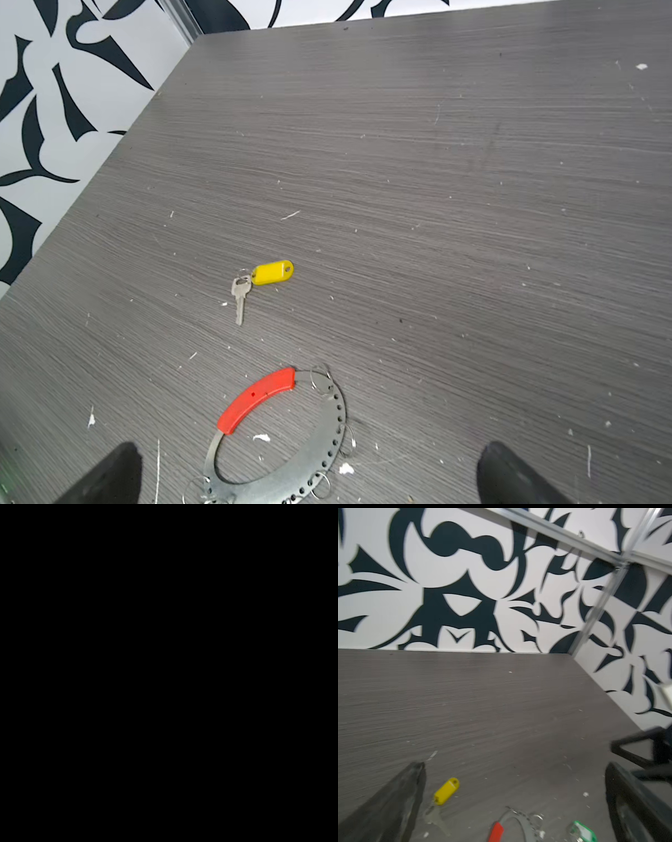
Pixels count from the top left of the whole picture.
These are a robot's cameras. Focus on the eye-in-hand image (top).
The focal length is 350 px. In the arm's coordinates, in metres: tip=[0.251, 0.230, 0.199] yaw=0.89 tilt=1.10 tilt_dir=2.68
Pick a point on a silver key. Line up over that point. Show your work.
Silver key: at (239, 295)
Where the gripper would land: (418, 488)
Offset right in the image: about -0.155 m
Offset up in the image: about 0.168 m
Image right, in the arm's axes = (cos(yaw), sin(yaw)) = (cos(0.89), sin(0.89)) = (0.629, 0.777)
Image up, in the arm's axes = (-sin(yaw), cos(yaw)) = (-0.777, 0.629)
Move = offset right * image right + offset up * image up = -0.155 * (0.629, 0.777) + 0.168 * (-0.777, 0.629) = (-0.228, -0.015) m
New position = tip + move = (0.251, 0.230) + (-0.228, -0.015) = (0.023, 0.215) m
Length of the move = sqrt((-0.228)^2 + (-0.015)^2) = 0.228 m
Lined up before moving (within 0.02 m)? 0.228 >= 0.02, so no
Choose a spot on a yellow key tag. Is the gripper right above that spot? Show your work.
Yellow key tag: at (272, 273)
Where the gripper would land: (418, 488)
Offset right in the image: about -0.116 m
Offset up in the image: about 0.183 m
Image right, in the arm's axes = (cos(yaw), sin(yaw)) = (cos(0.89), sin(0.89)) = (0.629, 0.777)
Image up, in the arm's axes = (-sin(yaw), cos(yaw)) = (-0.777, 0.629)
Move = offset right * image right + offset up * image up = -0.116 * (0.629, 0.777) + 0.183 * (-0.777, 0.629) = (-0.215, 0.025) m
New position = tip + move = (0.251, 0.230) + (-0.215, 0.025) = (0.036, 0.255) m
Length of the move = sqrt((-0.215)^2 + 0.025^2) = 0.216 m
Lined up (within 0.02 m)? 0.216 >= 0.02, so no
